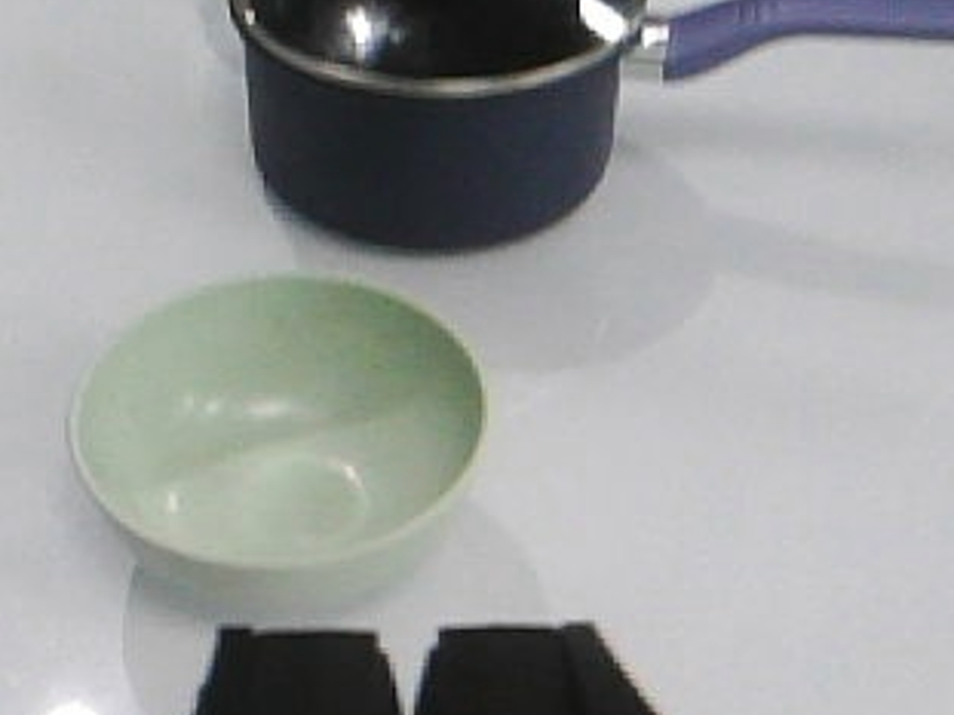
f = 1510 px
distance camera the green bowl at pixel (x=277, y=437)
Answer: 0.558 m
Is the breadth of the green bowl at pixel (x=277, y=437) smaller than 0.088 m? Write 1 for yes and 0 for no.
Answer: 0
